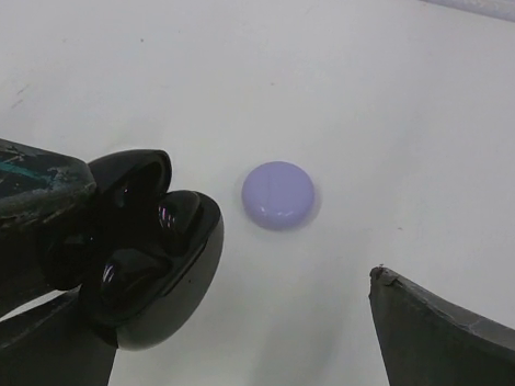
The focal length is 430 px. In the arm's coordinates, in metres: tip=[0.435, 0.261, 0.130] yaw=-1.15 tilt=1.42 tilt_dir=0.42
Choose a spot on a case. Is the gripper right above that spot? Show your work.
Case: at (160, 292)
Spot straight below the gripper: (254, 356)
Offset right in the picture: about -0.020 m
Offset up in the picture: about -0.021 m, ignoring height (the point only appears above the landing spot because of the viewpoint)
Picture right, in the arm's axes = (cos(yaw), sin(yaw)) = (cos(-1.15), sin(-1.15)) = (0.408, -0.913)
Picture up, in the arm's axes = (-sin(yaw), cos(yaw)) = (0.913, 0.408)
Move = offset right * picture right + offset up * picture up = -0.020 * (0.408, -0.913) + (-0.021) * (0.913, 0.408) = (-0.027, 0.010) m
Goal = tip + move = (0.435, 0.261) + (-0.027, 0.010) = (0.408, 0.271) m
Distance to move = sqrt((-0.027)^2 + 0.010^2) = 0.029 m
Lined up (within 0.02 m)? 0.029 >= 0.02, so no
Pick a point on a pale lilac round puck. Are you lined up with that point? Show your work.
Pale lilac round puck: at (278, 194)
Spot straight below the gripper: (254, 356)
Offset right in the picture: about 0.017 m
Offset up in the picture: about 0.100 m
Picture right, in the arm's axes = (cos(yaw), sin(yaw)) = (cos(-1.15), sin(-1.15)) = (0.408, -0.913)
Picture up, in the arm's axes = (-sin(yaw), cos(yaw)) = (0.913, 0.408)
Move = offset right * picture right + offset up * picture up = 0.017 * (0.408, -0.913) + 0.100 * (0.913, 0.408) = (0.098, 0.025) m
Goal = tip + move = (0.435, 0.261) + (0.098, 0.025) = (0.533, 0.286) m
Distance to move = sqrt(0.098^2 + 0.025^2) = 0.101 m
Lined up (within 0.02 m)? 0.101 >= 0.02, so no
